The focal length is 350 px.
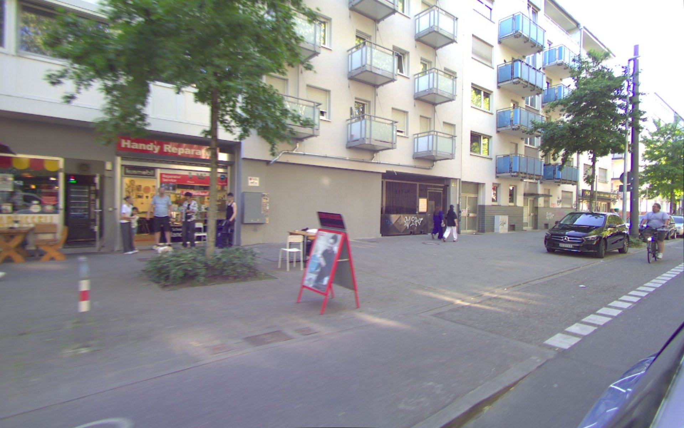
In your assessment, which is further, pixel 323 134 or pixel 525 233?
pixel 525 233

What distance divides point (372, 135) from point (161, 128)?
289 inches

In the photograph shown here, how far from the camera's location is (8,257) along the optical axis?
8.67 metres

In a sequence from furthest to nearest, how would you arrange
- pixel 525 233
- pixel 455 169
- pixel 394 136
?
1. pixel 525 233
2. pixel 455 169
3. pixel 394 136

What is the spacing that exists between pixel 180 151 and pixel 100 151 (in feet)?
7.13

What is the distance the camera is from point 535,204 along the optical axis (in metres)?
26.1

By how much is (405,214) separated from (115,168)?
39.9 ft

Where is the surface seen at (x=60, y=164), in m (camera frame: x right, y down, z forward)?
(-7.72, -1.20, 9.85)

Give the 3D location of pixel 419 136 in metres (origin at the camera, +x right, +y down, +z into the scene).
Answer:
(3.93, -3.38, 16.88)

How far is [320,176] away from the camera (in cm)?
1404

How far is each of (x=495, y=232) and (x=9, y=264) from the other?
2111 centimetres

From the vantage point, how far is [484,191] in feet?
71.2

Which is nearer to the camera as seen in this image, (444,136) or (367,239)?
(367,239)

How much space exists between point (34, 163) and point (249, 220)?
5963mm

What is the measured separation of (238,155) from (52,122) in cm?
511

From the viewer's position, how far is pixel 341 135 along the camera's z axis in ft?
47.2

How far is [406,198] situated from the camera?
2250cm

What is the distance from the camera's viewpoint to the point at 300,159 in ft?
43.4

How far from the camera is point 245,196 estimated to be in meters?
11.9

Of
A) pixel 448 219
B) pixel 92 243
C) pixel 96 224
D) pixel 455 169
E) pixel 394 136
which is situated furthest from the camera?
pixel 455 169

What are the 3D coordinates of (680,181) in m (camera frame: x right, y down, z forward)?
(29.74, -2.39, 30.66)

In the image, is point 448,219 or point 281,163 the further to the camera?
point 448,219

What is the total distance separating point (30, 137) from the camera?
373 inches
